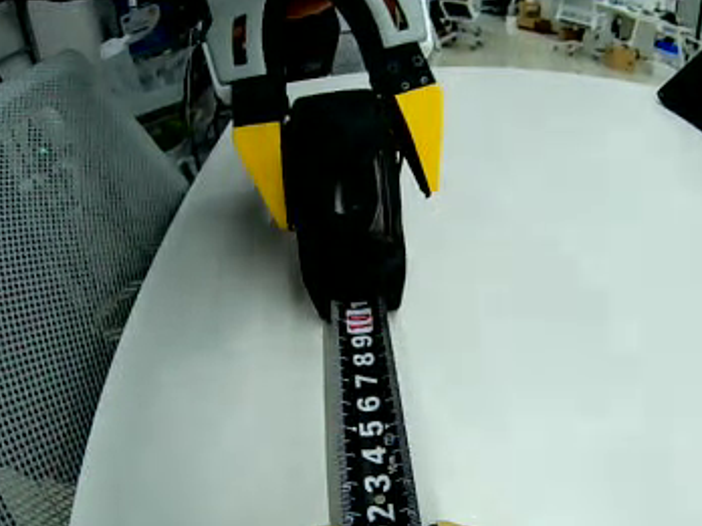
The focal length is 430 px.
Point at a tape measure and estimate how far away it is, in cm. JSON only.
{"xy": [380, 520], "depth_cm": 11.4}
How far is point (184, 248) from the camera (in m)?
0.237
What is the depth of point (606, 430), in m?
0.138
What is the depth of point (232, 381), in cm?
16.5
